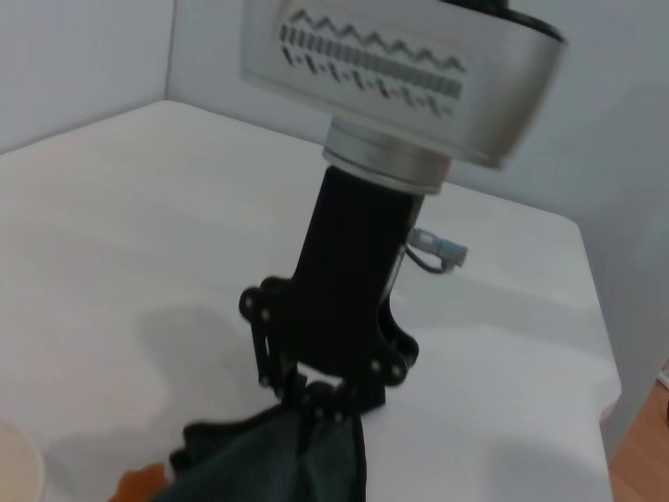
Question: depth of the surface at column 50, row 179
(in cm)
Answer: Approx. 59 cm.

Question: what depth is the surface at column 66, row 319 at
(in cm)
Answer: Approx. 42 cm.

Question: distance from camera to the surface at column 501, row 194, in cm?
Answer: Approx. 86 cm.

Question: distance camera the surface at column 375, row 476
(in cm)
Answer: Approx. 36 cm.

